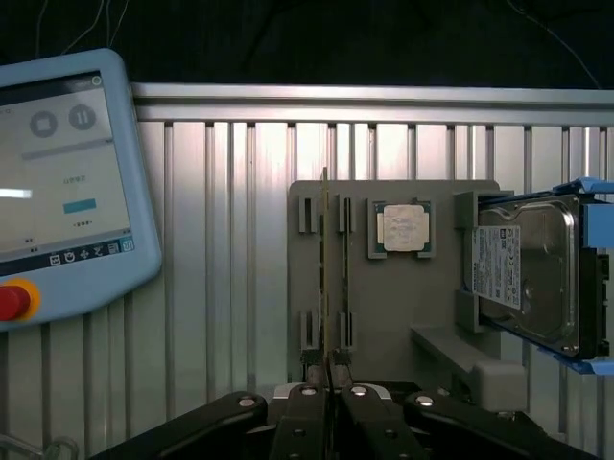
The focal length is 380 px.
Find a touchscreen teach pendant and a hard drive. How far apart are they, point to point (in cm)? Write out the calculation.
Touchscreen teach pendant: pixel (58, 172), depth ≈ 33.2 cm
Hard drive: pixel (528, 267), depth ≈ 26.4 cm
Gap across the image ≈ 38.5 cm
Depth gap = 33.2 − 26.4 = 6.8 cm
Distance = √(gap across the image² + depth gap²) = √(38.5² + 6.8²) = 39.1 cm
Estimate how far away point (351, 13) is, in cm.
117.6
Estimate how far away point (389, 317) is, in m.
0.366
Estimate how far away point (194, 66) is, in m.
1.164
